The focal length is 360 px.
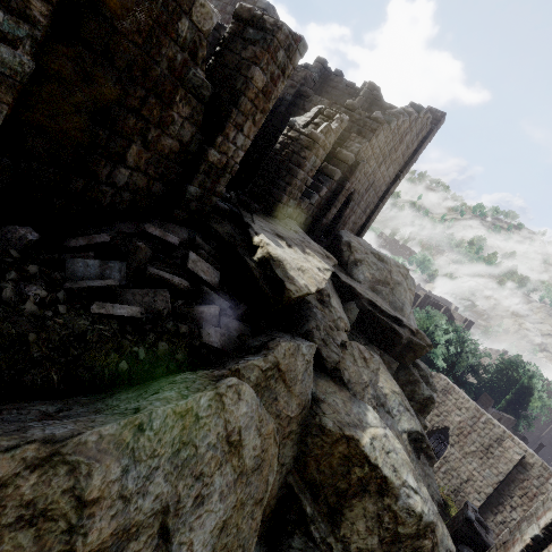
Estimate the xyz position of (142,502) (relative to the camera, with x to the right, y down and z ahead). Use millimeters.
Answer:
(-1346, 2259, 3684)

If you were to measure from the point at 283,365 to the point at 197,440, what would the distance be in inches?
116

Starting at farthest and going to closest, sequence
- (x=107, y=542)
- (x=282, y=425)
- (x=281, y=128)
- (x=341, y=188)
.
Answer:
(x=281, y=128), (x=341, y=188), (x=282, y=425), (x=107, y=542)

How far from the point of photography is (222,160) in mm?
8582

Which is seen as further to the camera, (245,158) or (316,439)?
(245,158)

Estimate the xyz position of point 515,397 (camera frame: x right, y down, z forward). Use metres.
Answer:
(30.95, 15.59, 49.43)

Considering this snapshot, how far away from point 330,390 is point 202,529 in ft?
16.7

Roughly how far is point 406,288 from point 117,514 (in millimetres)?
19096

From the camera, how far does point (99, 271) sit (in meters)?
5.96

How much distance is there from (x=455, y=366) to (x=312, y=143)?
42996 mm

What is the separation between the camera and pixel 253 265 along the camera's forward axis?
8.17m

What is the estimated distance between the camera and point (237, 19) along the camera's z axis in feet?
25.8

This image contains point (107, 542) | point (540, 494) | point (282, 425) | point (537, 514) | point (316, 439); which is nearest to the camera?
point (107, 542)

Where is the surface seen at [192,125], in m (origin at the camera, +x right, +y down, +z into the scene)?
(-1.82, -3.27, 7.61)

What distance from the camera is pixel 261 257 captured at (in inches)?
339

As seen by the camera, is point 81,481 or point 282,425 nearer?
point 81,481

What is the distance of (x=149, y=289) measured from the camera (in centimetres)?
630

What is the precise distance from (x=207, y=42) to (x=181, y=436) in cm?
1334

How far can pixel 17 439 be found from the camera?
9.55 feet

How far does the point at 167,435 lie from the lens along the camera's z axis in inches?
154

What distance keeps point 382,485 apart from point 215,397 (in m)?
4.87

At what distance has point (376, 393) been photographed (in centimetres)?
1064

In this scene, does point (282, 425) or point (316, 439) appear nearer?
point (282, 425)
